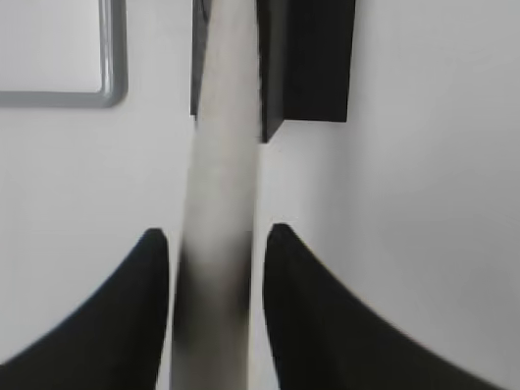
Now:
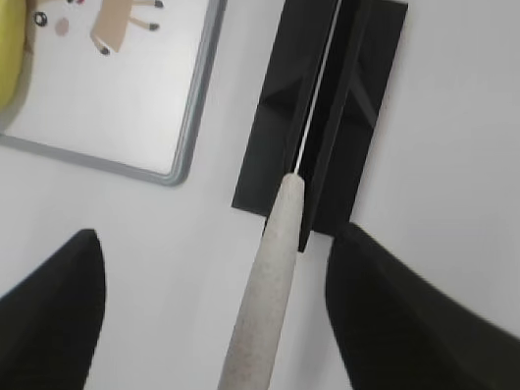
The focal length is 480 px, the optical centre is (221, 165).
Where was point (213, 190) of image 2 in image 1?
[165, 99]
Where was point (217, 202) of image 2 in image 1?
[174, 114]
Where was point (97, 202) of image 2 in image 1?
[27, 148]
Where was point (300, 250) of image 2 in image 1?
[264, 141]
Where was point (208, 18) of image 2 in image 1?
out of view
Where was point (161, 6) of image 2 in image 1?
out of view
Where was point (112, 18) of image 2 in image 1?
out of view
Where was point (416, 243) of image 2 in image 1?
[443, 106]
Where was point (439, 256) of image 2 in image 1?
[477, 118]
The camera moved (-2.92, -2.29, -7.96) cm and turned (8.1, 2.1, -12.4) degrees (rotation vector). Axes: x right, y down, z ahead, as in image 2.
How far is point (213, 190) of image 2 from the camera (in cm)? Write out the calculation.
Same point in image 1: (165, 99)
Lens distortion: small
Without the rotation = (165, 99) rotated by (-8.1, -2.1, 12.4) degrees = (156, 154)
Disparity in x = 156 - 213 = -57 px
Pixels from centre = 156 - 221 = -65 px
Depth = (focal length * move right - pixels from centre * move ahead) / disparity = (480 * (-2.92) - (-65) * (-7.96)) / (-57) = (-1401.6 - 517.4) / (-57) = -1919 / (-57) = 33.7 cm
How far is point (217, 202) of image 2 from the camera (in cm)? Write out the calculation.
Same point in image 1: (174, 114)
Lens distortion: small
Without the rotation = (174, 114) rotated by (-8.1, -2.1, 12.4) degrees = (161, 171)
Disparity in x = 161 - 217 = -56 px
Pixels from centre = 161 - 221 = -60 px
Depth = (focal length * move right - pixels from centre * move ahead) / disparity = (480 * (-2.92) - (-60) * (-7.96)) / (-56) = (-1401.6 - 477.6) / (-56) = -1879.2 / (-56) = 33.6 cm
